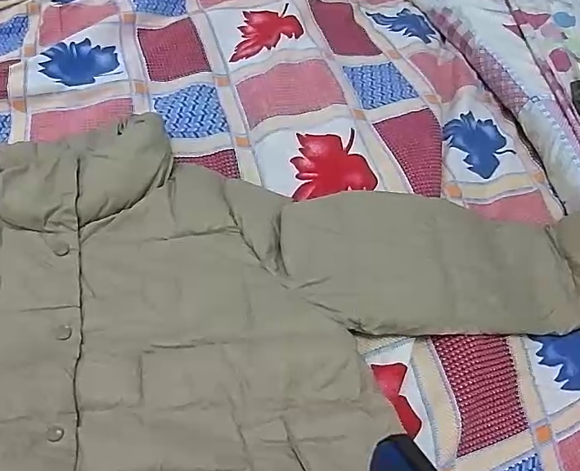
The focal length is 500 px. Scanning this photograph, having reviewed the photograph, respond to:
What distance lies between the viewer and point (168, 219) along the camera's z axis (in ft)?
1.655

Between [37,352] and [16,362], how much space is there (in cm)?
2.1

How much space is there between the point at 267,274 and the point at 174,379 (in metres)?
0.136

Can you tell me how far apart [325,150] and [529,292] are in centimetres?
28.9

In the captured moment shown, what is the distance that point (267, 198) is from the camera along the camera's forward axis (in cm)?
54.7

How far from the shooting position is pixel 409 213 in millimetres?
530

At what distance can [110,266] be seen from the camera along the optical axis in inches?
18.69

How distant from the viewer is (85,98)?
2.091 ft

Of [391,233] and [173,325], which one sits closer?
[173,325]

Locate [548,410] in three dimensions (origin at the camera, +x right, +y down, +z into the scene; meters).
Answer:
(0.273, 0.160, 0.440)

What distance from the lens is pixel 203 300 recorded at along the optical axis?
454mm

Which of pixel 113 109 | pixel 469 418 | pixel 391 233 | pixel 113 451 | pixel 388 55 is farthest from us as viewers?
pixel 388 55

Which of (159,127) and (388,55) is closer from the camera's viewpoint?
(159,127)

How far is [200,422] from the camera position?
1.241 ft

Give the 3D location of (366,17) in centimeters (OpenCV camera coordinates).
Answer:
(15.5, -38.6, 83.7)

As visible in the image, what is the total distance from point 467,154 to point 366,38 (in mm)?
279

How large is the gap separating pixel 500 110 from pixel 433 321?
449mm

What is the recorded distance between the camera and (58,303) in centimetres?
44.1

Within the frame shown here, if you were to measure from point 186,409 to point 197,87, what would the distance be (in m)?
0.457

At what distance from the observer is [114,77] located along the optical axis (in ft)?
2.185

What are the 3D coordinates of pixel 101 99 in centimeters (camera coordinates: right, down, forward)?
(-24.9, -19.3, 64.0)

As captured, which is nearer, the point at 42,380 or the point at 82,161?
the point at 42,380

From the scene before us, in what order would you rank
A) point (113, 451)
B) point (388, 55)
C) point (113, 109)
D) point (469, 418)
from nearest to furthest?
1. point (113, 451)
2. point (469, 418)
3. point (113, 109)
4. point (388, 55)
